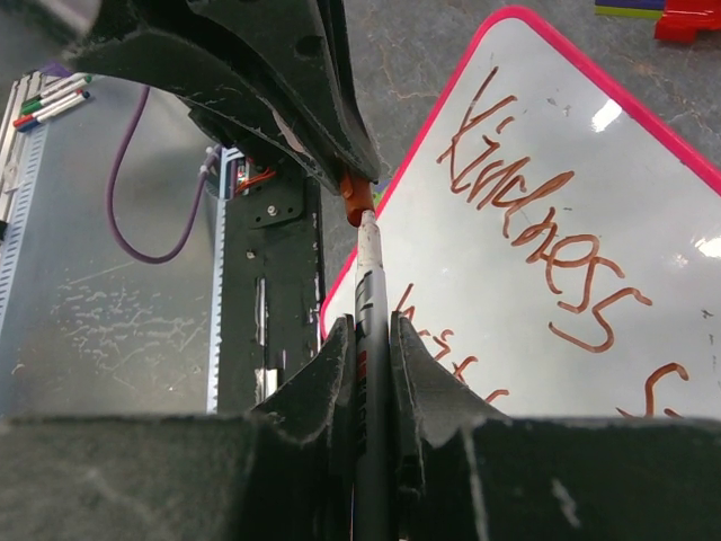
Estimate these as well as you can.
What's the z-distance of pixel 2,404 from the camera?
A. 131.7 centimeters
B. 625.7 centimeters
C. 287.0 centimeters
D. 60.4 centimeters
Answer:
D. 60.4 centimeters
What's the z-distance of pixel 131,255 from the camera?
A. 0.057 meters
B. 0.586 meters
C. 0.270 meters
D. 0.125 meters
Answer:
B. 0.586 meters
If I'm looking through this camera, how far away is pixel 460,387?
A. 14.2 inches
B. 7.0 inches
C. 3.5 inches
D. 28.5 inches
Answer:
C. 3.5 inches
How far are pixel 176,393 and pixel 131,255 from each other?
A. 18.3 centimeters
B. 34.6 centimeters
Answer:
A. 18.3 centimeters
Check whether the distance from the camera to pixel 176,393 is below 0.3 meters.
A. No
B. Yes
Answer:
A. No
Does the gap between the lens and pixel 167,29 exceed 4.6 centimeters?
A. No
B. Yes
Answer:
B. Yes
